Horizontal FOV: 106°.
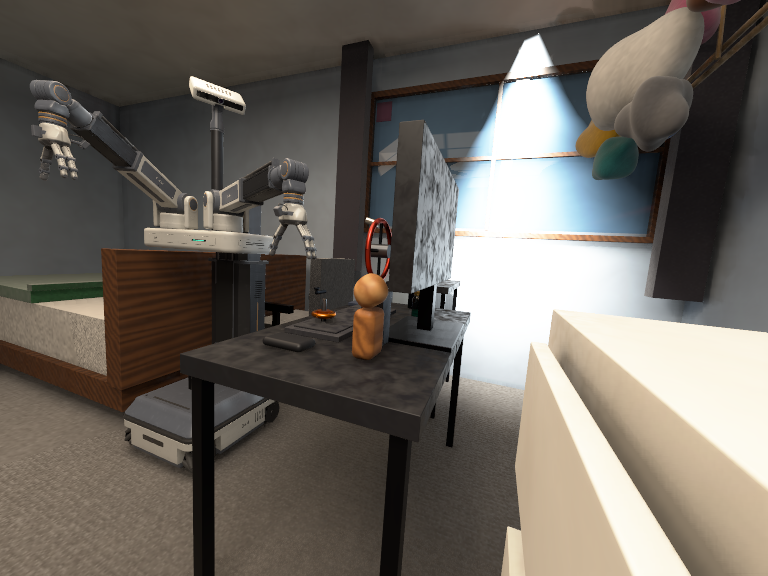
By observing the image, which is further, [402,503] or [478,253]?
[478,253]

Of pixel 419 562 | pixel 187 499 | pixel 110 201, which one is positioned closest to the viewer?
pixel 419 562

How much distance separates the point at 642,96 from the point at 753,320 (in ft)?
4.267

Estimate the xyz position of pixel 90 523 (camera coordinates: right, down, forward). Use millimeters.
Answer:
(-1038, 833, 1031)

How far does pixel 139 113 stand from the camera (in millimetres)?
3688

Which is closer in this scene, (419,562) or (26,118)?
(419,562)

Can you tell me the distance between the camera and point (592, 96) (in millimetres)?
1293

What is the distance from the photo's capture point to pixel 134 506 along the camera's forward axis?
1107 millimetres

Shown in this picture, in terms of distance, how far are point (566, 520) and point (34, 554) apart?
159.4 cm

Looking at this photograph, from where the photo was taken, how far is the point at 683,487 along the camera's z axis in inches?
4.79

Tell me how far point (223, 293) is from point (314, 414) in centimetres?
90.1

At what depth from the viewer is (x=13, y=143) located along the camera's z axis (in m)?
3.029

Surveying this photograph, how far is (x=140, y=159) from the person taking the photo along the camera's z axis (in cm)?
118.1

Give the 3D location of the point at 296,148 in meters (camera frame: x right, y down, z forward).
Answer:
(-0.875, -1.394, 2.914)

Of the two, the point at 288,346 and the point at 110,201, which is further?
the point at 110,201

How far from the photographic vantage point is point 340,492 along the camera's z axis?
4.047ft

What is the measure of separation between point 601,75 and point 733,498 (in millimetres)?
1696

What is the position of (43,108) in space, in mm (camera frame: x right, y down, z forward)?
(-1027, -541, 879)

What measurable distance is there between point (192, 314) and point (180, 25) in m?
2.337

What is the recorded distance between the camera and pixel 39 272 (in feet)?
10.812

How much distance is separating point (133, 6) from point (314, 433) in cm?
327.1

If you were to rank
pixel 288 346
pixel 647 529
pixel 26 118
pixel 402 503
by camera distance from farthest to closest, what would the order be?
pixel 26 118, pixel 288 346, pixel 402 503, pixel 647 529

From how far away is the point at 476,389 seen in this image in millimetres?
2303
